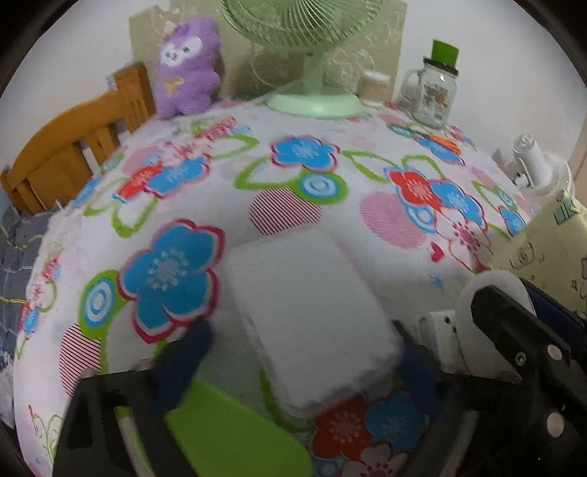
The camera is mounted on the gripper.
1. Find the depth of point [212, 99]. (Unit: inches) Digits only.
14.9
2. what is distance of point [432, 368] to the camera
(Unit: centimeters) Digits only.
6.3
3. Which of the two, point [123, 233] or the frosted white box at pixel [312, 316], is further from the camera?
point [123, 233]
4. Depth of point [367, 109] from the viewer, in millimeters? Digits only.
343
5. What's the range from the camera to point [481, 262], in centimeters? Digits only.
14.5
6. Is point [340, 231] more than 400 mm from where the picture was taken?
no
